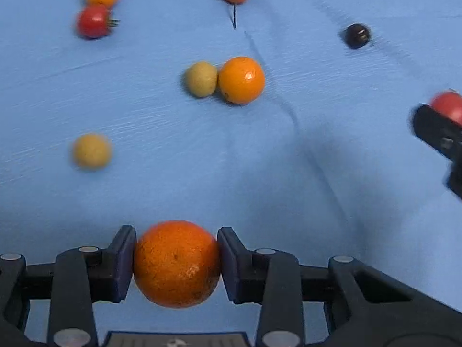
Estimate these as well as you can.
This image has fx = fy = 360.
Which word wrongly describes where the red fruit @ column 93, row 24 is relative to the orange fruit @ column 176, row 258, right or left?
right
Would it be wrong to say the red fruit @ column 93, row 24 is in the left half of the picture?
no
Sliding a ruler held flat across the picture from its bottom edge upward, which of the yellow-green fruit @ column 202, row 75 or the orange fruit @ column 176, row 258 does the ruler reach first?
the orange fruit
